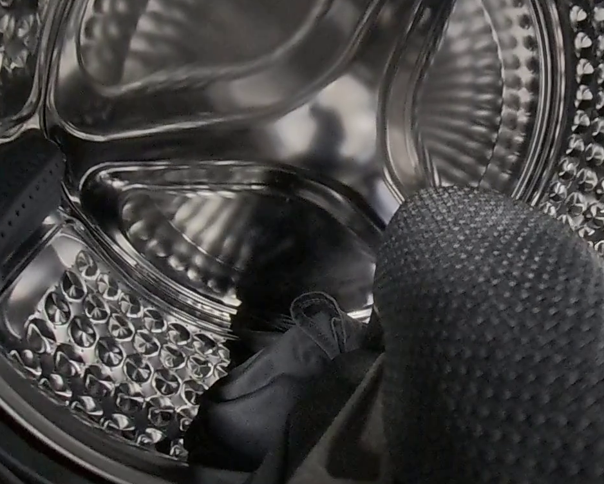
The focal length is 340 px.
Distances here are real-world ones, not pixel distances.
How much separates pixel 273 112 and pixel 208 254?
0.16 meters

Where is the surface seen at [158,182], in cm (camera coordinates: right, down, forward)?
(-13.4, -5.0, 31.1)

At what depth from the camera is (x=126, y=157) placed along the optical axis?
29.7 cm

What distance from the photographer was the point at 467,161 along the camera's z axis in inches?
11.94

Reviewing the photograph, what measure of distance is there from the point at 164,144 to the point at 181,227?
0.275 feet

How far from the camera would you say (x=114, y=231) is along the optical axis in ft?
1.08

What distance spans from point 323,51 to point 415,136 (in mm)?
109

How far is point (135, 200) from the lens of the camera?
32.4 cm

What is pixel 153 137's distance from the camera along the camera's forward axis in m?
0.28

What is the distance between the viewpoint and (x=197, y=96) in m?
0.26

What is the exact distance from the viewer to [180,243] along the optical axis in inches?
13.41

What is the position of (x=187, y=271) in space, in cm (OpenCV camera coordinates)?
(-11.3, 3.1, 34.4)

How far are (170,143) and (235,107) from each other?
2.84 inches

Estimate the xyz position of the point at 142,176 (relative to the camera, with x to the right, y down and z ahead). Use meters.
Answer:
(-0.150, -0.055, 0.309)

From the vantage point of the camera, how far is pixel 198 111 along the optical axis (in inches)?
10.38

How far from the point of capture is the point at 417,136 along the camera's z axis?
0.877 feet
